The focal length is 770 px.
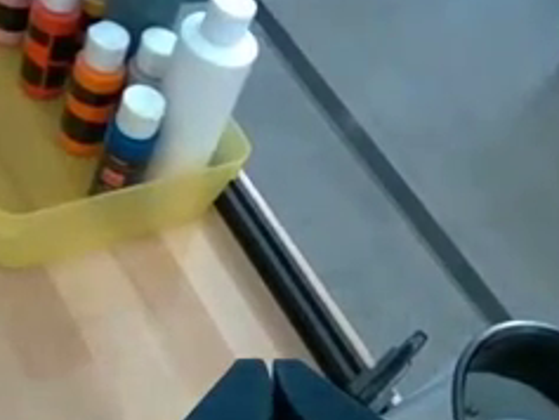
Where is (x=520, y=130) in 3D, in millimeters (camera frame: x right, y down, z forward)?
(712, -232, 2387)

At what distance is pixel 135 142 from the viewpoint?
478 millimetres

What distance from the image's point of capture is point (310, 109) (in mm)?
2074

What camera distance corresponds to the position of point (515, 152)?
2.31 metres

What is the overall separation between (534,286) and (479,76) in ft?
2.60

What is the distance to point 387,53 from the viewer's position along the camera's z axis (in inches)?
93.74

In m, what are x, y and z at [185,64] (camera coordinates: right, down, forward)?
(-0.058, -0.087, 0.467)

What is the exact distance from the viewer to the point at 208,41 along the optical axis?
0.46 meters

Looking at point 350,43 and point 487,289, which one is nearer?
point 487,289

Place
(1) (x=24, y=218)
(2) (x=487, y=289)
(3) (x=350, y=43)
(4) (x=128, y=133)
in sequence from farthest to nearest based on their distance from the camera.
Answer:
(3) (x=350, y=43)
(2) (x=487, y=289)
(4) (x=128, y=133)
(1) (x=24, y=218)

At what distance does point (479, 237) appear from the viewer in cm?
201.1

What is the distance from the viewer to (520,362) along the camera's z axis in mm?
339

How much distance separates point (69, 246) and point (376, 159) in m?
1.62

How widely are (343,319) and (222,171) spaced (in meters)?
0.13

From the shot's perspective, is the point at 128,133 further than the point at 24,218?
Yes

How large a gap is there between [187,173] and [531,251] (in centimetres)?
171.8

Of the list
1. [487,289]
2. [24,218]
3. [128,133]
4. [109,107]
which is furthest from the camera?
[487,289]

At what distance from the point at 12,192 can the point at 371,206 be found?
147.2cm

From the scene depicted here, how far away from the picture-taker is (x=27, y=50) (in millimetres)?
554

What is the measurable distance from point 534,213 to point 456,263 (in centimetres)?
37.3

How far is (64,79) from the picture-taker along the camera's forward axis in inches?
22.43

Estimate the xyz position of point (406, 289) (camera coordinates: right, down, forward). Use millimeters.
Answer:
(289, 184, 1796)
